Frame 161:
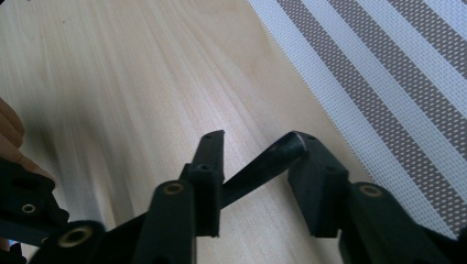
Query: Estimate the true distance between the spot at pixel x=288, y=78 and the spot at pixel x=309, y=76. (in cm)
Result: 1
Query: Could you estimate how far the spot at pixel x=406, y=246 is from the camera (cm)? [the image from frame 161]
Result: 5
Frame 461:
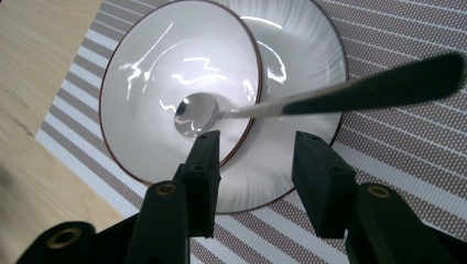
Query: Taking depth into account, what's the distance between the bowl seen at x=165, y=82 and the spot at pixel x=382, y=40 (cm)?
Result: 17
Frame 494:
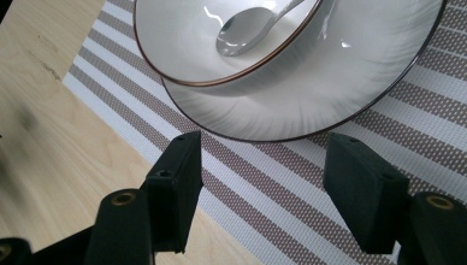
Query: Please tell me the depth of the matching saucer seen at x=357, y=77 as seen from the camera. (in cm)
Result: 15
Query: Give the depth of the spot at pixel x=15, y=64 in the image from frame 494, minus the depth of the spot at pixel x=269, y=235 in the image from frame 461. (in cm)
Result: 18
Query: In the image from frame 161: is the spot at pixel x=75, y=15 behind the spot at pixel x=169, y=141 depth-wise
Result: Yes
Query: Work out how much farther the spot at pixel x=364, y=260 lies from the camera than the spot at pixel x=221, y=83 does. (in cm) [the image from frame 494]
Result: 2
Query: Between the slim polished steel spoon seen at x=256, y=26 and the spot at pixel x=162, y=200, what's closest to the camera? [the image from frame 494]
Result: spot at pixel x=162, y=200
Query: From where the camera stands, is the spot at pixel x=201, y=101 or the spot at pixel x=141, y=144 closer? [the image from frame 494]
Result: spot at pixel x=201, y=101
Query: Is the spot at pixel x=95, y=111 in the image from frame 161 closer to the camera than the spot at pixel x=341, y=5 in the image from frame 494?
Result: No
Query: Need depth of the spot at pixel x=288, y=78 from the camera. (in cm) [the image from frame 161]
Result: 14
